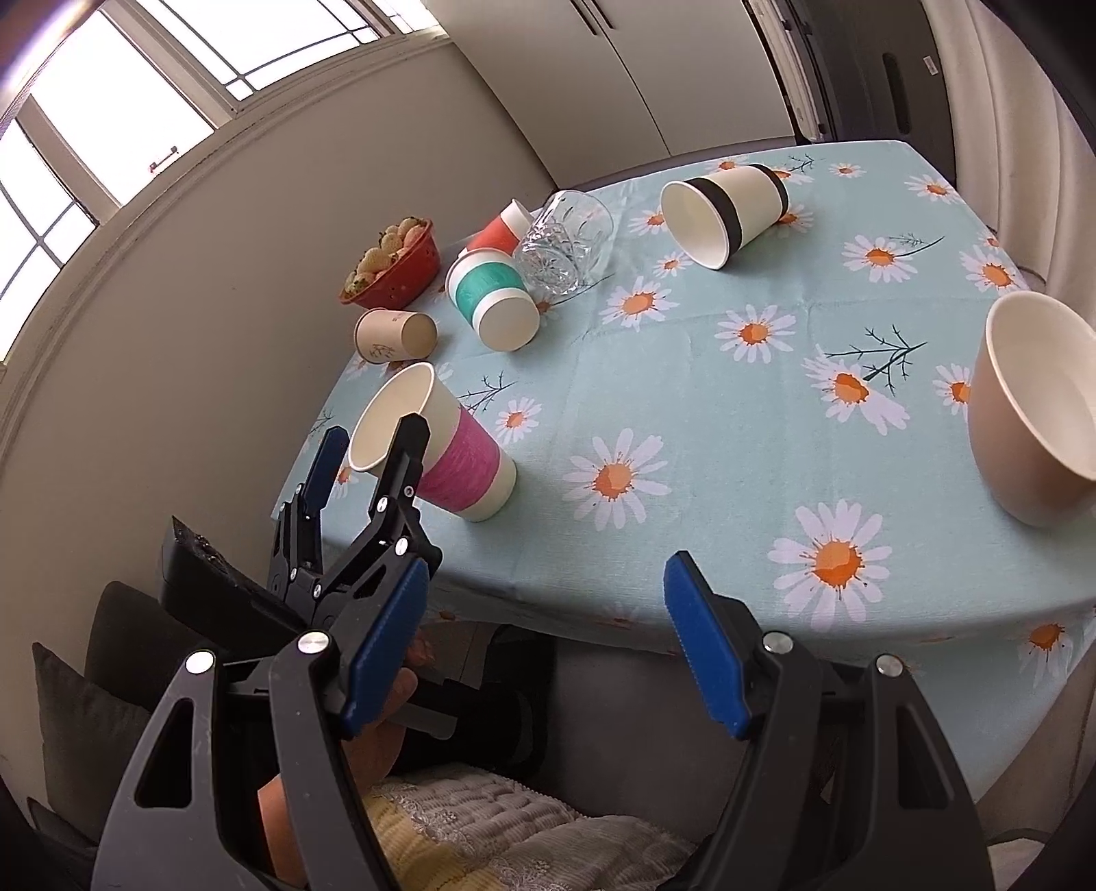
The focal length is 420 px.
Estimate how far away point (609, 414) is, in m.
0.270
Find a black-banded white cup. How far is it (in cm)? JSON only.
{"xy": [713, 214], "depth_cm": 24.1}
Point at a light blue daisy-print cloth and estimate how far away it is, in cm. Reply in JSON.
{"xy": [766, 416], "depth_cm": 20.8}
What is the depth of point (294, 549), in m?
0.211
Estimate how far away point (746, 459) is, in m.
0.203
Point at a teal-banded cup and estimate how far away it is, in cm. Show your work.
Position in the image: (485, 286)
Edge pixels: (463, 315), (523, 284)
Size in pixels = √((523 − 463)² + (315 − 284)²) = 68 px
Real size ≈ 5.7 cm
Distance = focal length × real size / size in pixels = 420 × 5.7 / 68 = 35.2 cm
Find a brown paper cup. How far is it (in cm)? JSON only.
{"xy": [385, 335], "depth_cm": 42.5}
